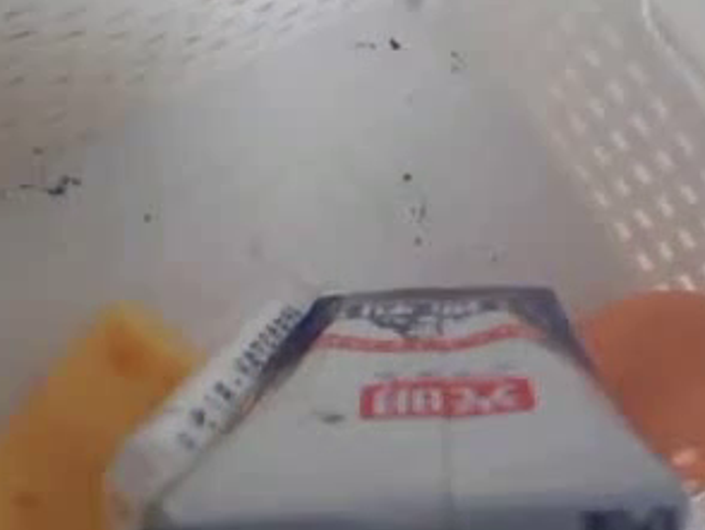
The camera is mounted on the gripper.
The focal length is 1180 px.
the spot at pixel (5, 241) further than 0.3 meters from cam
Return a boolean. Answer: false
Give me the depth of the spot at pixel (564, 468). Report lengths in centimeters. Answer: Depth: 8.8 centimeters.
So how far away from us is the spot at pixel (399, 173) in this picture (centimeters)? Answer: About 26.1 centimeters.
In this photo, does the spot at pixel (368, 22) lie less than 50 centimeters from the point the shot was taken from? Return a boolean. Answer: true
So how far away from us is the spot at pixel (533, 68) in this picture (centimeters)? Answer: About 26.5 centimeters from the camera.
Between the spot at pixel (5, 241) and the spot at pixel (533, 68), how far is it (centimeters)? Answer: Roughly 11.9 centimeters.
